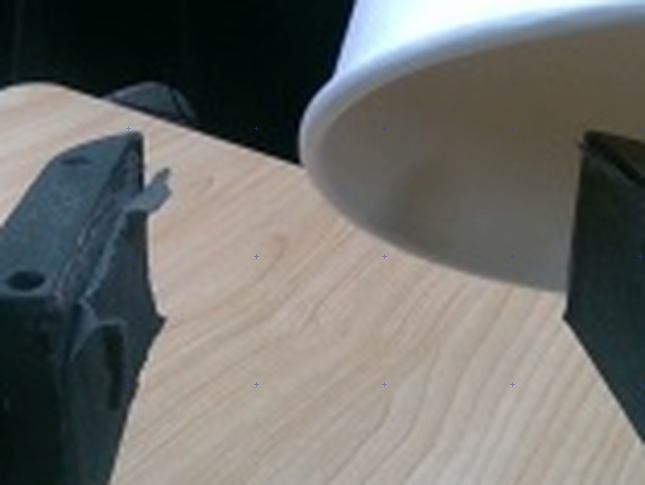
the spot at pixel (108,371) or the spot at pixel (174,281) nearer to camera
spot at pixel (108,371)

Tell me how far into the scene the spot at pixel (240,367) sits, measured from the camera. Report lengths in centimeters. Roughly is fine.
33

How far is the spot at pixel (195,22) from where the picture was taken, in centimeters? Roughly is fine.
143

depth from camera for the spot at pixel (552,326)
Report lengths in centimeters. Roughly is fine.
36

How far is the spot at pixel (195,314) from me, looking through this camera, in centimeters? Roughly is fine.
36

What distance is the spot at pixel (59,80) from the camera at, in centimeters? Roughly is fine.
146

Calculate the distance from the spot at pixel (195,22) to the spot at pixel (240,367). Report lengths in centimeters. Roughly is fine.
118

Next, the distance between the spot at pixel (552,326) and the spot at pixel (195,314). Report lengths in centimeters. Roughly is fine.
14

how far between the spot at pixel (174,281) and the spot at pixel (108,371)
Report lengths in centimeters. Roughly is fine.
29

